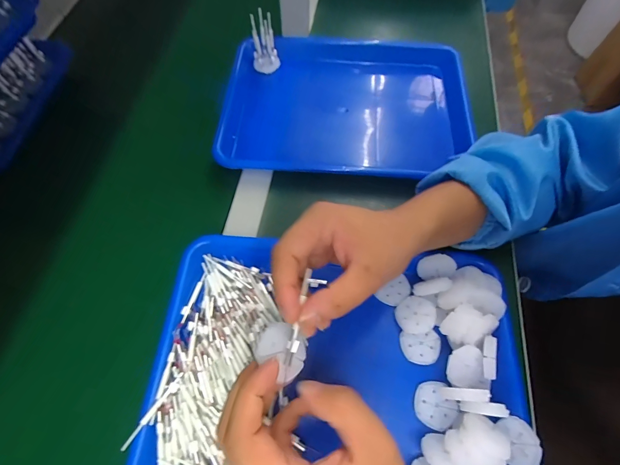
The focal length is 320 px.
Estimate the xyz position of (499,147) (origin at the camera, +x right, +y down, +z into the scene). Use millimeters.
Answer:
(188, -84, 319)

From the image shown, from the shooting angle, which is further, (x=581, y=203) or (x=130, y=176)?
(x=130, y=176)

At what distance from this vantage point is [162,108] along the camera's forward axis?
0.64 metres

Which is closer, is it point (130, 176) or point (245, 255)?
point (245, 255)

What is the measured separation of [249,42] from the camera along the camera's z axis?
1.550 feet

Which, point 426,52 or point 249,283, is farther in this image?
point 426,52

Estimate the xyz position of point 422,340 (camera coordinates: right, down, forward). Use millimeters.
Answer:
(112, 107, 320)

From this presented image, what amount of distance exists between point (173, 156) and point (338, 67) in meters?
0.40

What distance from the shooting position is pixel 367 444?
18.9cm

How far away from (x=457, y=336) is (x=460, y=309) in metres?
0.03

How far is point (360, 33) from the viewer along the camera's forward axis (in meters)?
0.70

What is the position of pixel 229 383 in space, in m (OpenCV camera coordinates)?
(-0.075, 0.140, 0.299)

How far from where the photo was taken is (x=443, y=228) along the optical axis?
10.92 inches

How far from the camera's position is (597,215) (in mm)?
276

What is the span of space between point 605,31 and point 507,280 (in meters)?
2.63

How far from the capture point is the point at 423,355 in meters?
0.32

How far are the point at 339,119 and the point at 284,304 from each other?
32.7 cm

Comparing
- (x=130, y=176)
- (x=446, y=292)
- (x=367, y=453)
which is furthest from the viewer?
(x=130, y=176)

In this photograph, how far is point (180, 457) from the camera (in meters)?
0.27

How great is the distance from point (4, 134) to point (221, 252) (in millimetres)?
359

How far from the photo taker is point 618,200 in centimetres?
25.9

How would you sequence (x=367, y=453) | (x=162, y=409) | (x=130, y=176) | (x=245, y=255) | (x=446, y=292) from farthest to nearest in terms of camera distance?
(x=130, y=176)
(x=245, y=255)
(x=446, y=292)
(x=162, y=409)
(x=367, y=453)

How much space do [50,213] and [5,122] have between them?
0.30 meters
